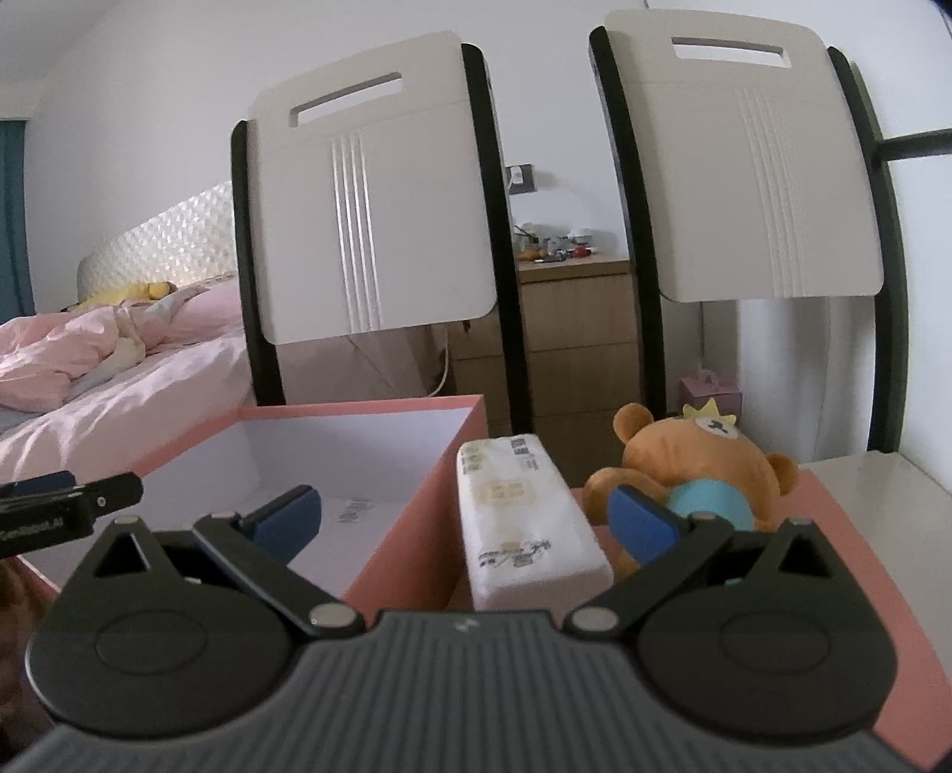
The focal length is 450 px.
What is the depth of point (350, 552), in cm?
38.5
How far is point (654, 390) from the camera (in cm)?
40.3
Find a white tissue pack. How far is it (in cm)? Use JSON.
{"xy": [534, 554], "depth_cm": 16.9}
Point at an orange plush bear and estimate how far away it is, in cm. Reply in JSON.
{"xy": [672, 457], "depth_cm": 24.7}
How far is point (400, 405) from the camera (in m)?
0.429
